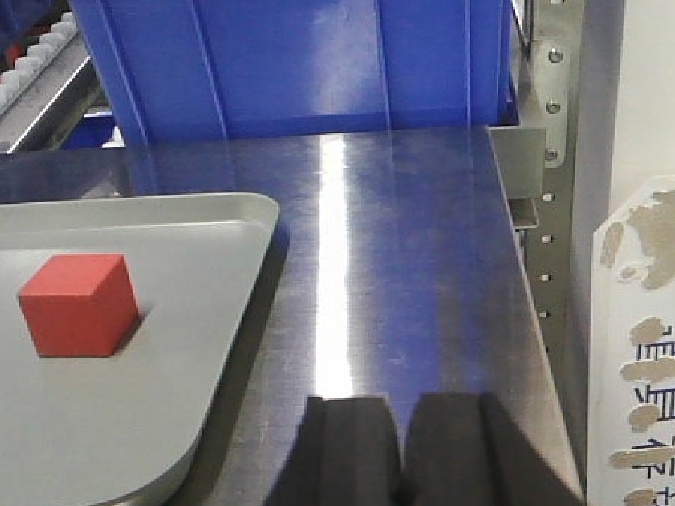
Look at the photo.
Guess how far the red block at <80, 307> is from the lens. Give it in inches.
13.2 in from the camera.
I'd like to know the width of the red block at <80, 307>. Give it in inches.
Best guess: 2.0 in.
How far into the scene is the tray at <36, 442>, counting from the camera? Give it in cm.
Around 31.4 cm.
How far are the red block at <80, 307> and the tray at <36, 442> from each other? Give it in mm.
60 mm
